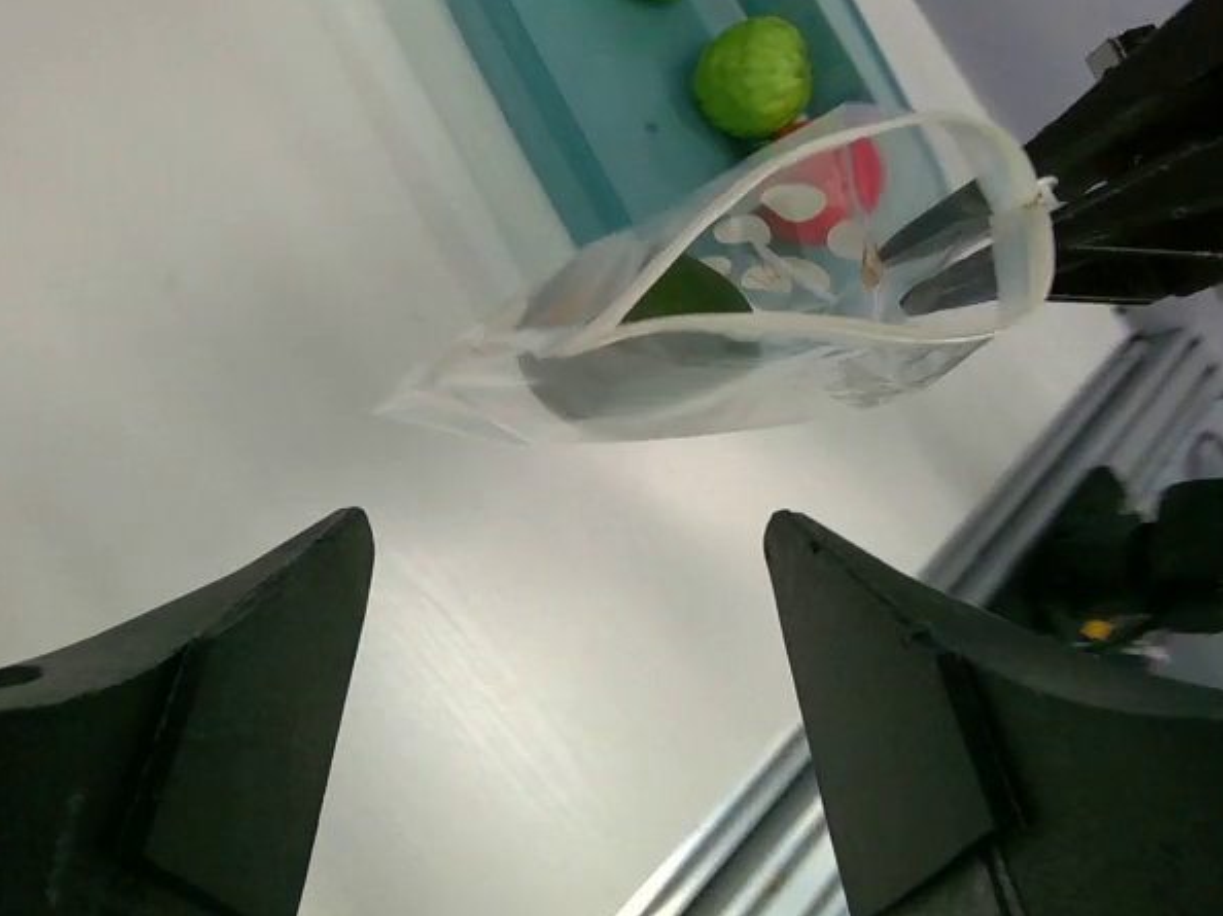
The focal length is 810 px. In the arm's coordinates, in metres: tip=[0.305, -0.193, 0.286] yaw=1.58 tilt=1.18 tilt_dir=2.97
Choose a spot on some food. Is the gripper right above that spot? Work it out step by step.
Food: pixel (754, 73)
Going straight down, the gripper lands at: (354, 612)
Error right in the image ≈ 0.197 m
Error up in the image ≈ 0.323 m
Image right, in the arm's axes = (cos(yaw), sin(yaw)) = (cos(1.58), sin(1.58)) = (-0.009, 1.000)
Image up, in the arm's axes = (-sin(yaw), cos(yaw)) = (-1.000, -0.009)
Move = error right × image right + error up × image up = 0.197 × (-0.009, 1.000) + 0.323 × (-1.000, -0.009) = (-0.325, 0.194) m
New position = tip + move = (0.305, -0.193) + (-0.325, 0.194) = (-0.020, 0.001) m
Length of the move = √((-0.325)² + 0.194²) = 0.378 m
Lined up (within 0.02 m)? 0.378 ≥ 0.02, so no
